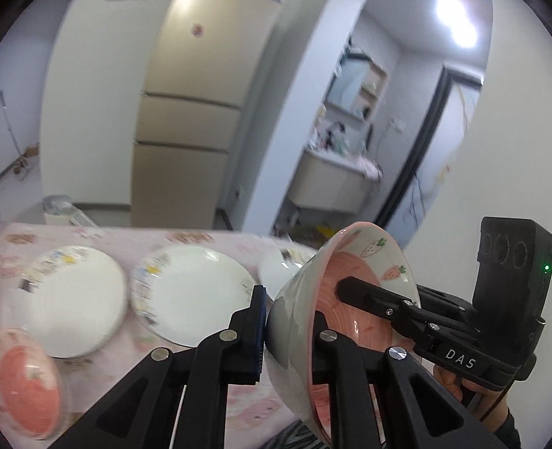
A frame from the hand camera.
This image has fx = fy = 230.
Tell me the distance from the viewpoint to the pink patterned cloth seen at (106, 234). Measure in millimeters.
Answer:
Approximately 364 mm.
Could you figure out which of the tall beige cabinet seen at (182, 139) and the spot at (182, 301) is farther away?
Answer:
The farther one is the tall beige cabinet seen at (182, 139).
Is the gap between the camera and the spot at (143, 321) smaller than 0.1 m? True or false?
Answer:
false
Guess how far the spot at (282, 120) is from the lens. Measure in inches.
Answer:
The spot at (282, 120) sits about 48.4 in away.
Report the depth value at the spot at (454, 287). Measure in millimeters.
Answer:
411 mm.
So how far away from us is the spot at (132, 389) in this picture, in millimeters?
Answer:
Close to 44 mm.
